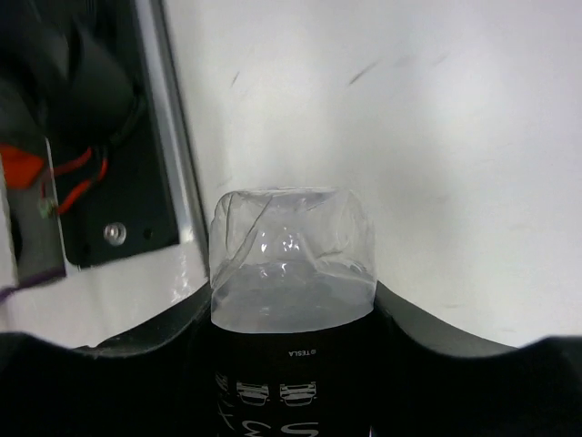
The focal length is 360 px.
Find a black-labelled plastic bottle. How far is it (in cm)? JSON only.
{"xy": [294, 272], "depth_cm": 10.1}
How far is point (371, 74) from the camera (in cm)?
21.2
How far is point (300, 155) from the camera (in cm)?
21.1
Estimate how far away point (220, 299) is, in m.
0.10
